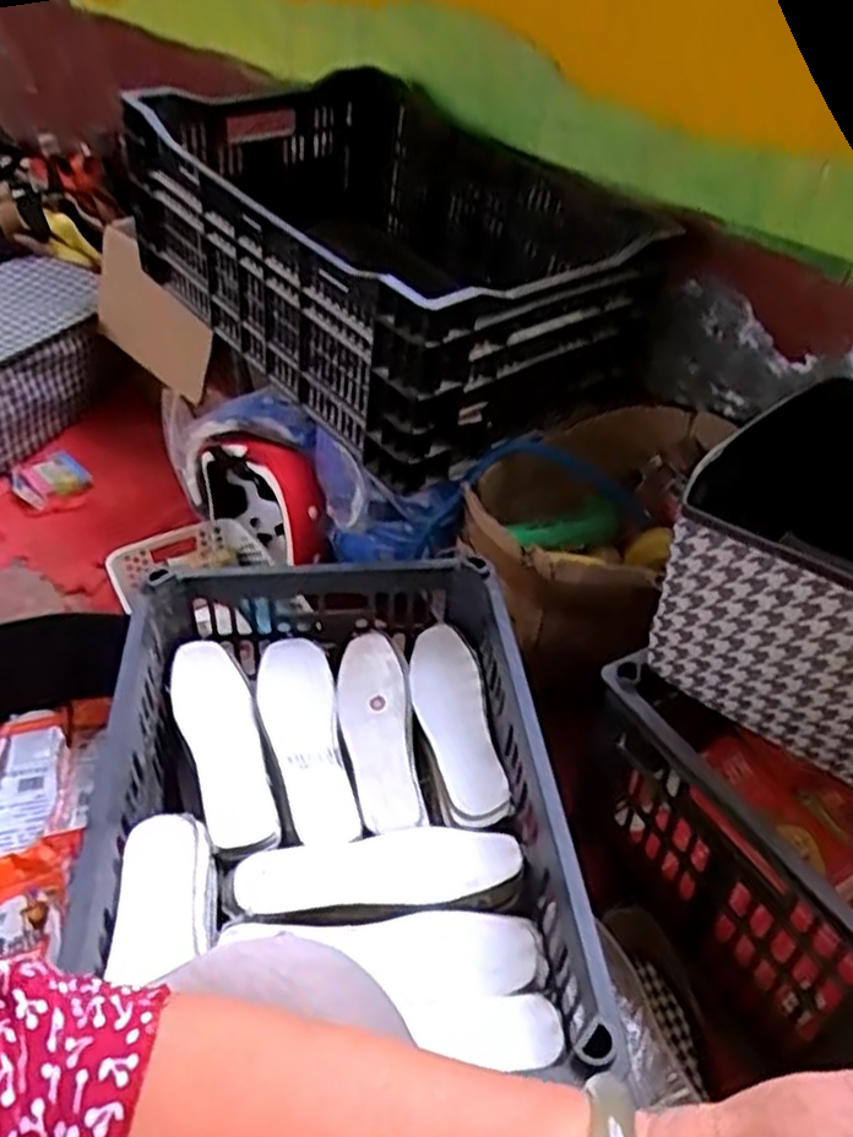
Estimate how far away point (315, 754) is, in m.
0.778
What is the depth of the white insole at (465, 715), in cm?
81.0
